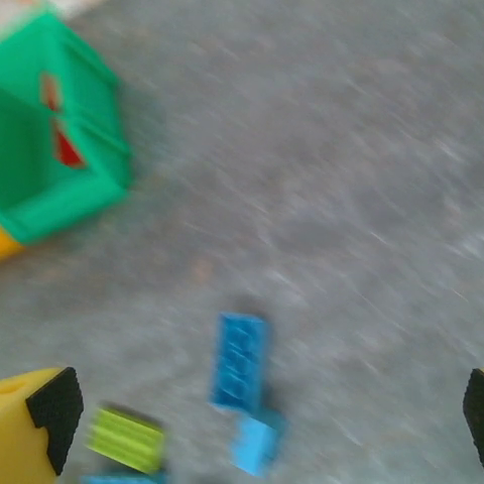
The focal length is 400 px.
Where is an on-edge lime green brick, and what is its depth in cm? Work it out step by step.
Location: (128, 439)
Edge pixels: (120, 462), (136, 418)
Span in the image = sqrt((136 - 120)**2 + (462 - 418)**2) = 47 px
Real span ~ 3.4 cm
Depth = focal length * real span / span in the image = 400 * 3.4 / 47 = 28.9 cm
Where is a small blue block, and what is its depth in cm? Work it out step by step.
Location: (238, 377)
Edge pixels: (234, 410), (245, 315)
Span in the image = sqrt((245 - 234)**2 + (410 - 315)**2) = 96 px
Real span ~ 6.5 cm
Depth = focal length * real span / span in the image = 400 * 6.5 / 96 = 27.1 cm
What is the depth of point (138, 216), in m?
0.36
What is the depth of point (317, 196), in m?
0.30
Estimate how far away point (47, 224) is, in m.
0.35
